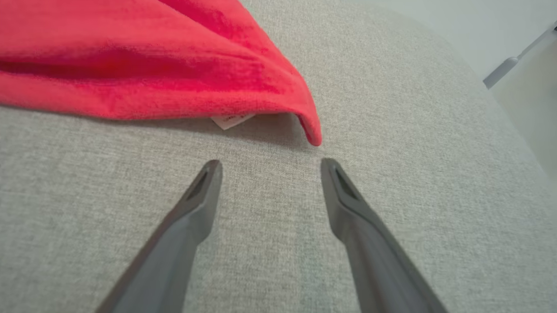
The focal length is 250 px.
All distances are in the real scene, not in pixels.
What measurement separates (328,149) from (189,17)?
0.390 feet

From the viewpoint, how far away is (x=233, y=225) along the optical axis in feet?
0.387

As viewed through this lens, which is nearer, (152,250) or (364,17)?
(152,250)

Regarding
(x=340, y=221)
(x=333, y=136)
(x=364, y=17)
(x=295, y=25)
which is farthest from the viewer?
(x=364, y=17)

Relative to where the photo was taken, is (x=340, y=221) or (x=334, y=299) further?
(x=334, y=299)

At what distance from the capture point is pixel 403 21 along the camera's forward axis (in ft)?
1.096

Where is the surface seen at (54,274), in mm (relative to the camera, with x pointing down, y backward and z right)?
(45, -88, -85)

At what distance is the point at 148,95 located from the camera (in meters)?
0.123

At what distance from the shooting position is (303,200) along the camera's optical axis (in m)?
0.136

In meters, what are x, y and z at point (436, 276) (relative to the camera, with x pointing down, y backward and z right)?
(0.064, -0.140, 0.084)

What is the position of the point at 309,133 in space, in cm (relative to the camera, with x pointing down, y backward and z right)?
(-1.3, -14.6, 1.8)

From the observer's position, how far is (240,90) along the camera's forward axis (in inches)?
5.21

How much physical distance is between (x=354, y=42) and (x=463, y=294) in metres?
0.215

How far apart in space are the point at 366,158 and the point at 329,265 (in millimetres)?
73

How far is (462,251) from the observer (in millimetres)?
154

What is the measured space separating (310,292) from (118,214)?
92 mm

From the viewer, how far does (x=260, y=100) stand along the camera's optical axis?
12.8 cm

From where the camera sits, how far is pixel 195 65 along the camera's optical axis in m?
0.127

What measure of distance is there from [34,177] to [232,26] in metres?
0.127

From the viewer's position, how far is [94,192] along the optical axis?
10.5cm

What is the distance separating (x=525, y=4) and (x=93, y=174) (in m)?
0.842

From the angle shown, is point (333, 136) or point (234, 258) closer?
point (234, 258)

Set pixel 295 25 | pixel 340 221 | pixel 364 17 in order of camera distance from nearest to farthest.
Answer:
pixel 340 221
pixel 295 25
pixel 364 17
